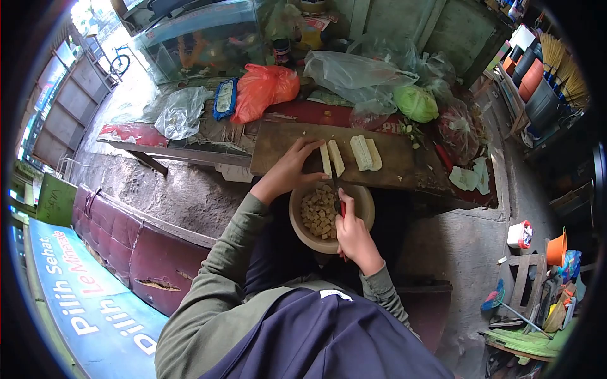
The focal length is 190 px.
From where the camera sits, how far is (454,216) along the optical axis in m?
1.12

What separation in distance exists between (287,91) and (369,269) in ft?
1.57

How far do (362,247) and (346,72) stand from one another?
0.44 m

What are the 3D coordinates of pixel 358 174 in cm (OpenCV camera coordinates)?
(11.7, -4.1, 45.2)

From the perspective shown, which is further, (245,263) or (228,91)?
(228,91)

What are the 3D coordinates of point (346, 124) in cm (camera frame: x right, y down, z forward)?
(11.0, -19.7, 53.3)

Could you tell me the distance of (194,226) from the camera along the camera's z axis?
1108 millimetres

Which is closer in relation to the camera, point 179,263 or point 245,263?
point 245,263

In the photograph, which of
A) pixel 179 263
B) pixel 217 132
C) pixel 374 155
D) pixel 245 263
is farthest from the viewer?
pixel 179 263

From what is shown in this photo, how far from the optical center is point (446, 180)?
0.49 meters

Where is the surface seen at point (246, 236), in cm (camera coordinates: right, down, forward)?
(-12.4, 8.9, 36.5)

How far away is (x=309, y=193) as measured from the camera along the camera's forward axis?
58.4cm

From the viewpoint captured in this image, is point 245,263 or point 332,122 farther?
point 332,122

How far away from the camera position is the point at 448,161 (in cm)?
47.9

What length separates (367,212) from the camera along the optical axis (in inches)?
19.02

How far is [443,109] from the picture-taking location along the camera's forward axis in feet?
1.58

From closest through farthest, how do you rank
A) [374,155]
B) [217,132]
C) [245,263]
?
[245,263]
[374,155]
[217,132]

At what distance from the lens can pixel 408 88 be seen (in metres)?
0.48

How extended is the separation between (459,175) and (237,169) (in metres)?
0.97

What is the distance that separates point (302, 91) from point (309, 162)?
0.26 m

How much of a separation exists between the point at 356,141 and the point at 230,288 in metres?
0.42

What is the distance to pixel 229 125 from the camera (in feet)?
1.70

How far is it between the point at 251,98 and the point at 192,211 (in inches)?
38.57
